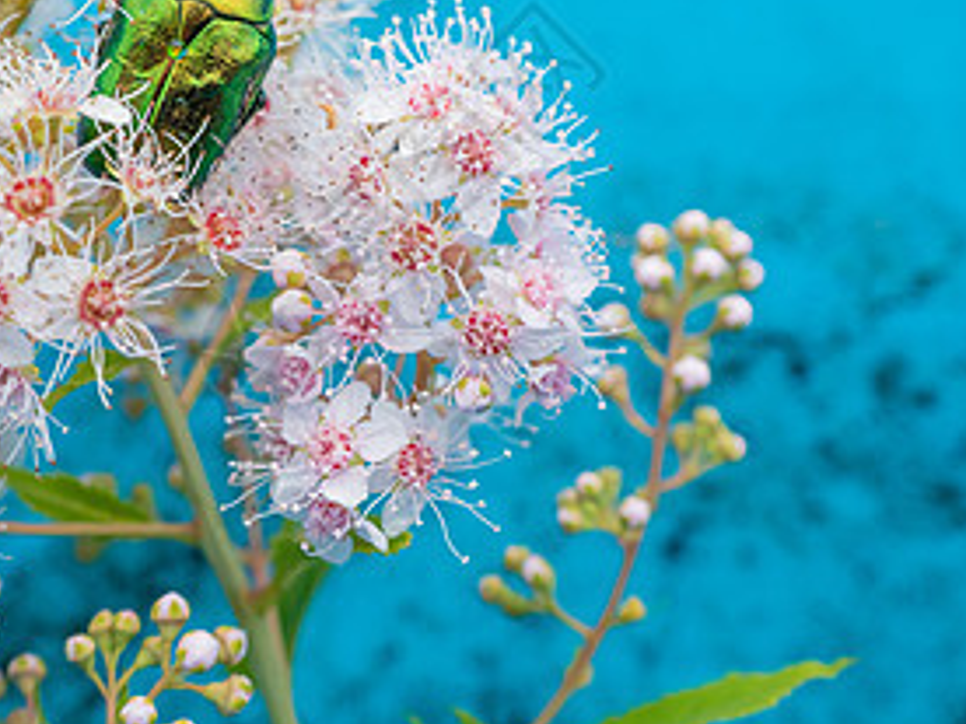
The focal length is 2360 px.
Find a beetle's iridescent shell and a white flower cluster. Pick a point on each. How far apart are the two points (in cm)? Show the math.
Beetle's iridescent shell: at (190, 50), depth ≈ 16.4 cm
White flower cluster: at (407, 271), depth ≈ 16.2 cm
Gap across the image ≈ 2.1 cm
Depth gap = 16.4 − 16.2 = 0.2 cm
Distance = √(gap across the image² + depth gap²) = √(2.1² + 0.2²) = 2.1 cm
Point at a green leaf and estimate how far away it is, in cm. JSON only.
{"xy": [71, 498], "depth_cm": 18.0}
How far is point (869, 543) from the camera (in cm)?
21.8
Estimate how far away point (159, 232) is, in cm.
16.7
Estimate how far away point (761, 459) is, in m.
0.218
